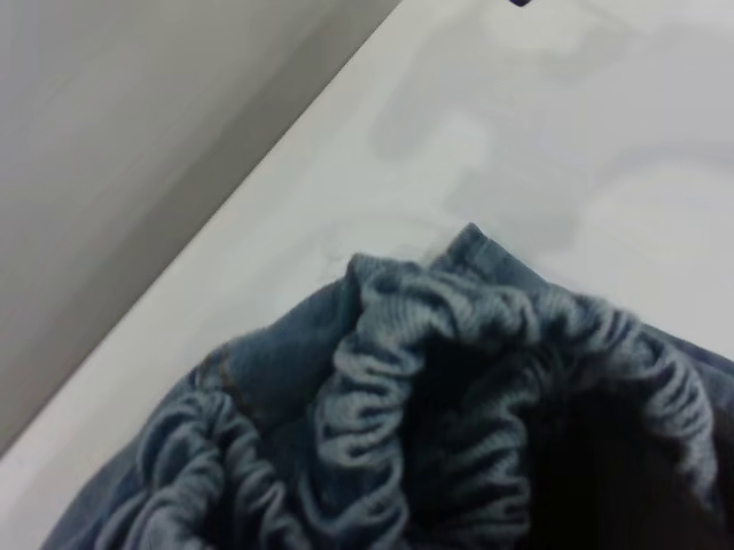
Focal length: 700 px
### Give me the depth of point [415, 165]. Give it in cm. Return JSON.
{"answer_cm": 35.4}

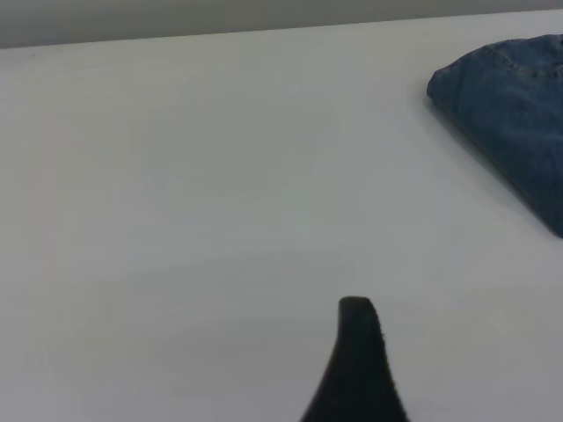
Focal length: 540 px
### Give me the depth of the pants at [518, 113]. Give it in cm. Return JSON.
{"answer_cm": 55.0}

